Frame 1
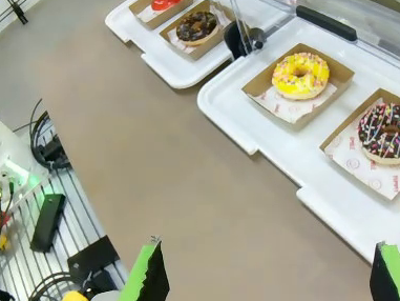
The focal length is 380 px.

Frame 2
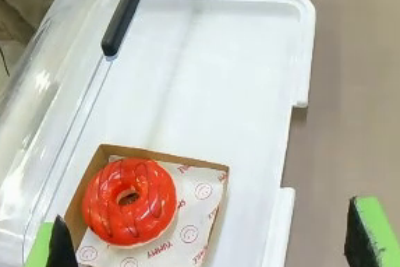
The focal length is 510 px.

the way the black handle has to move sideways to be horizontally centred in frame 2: right.
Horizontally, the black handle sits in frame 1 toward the right.
